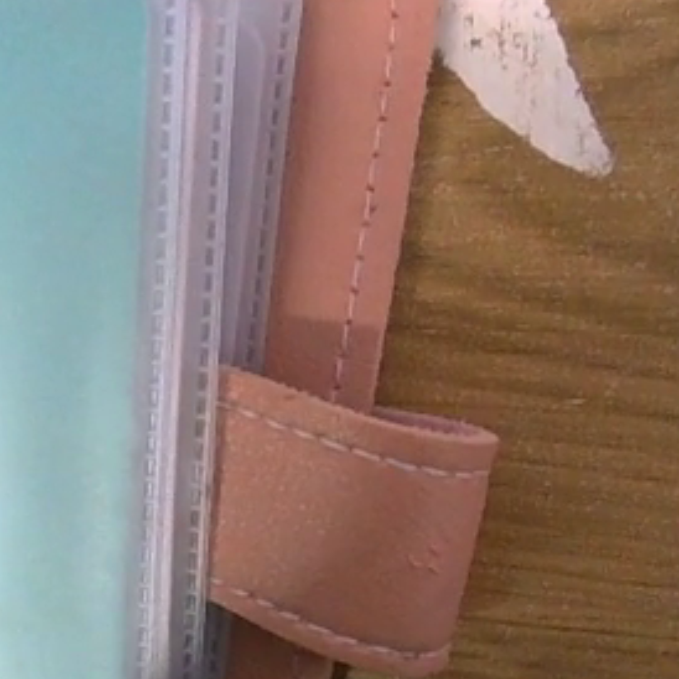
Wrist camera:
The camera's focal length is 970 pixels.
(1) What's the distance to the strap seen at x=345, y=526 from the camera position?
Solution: 8.2 cm
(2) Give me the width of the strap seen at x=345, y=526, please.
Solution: 2.2 cm
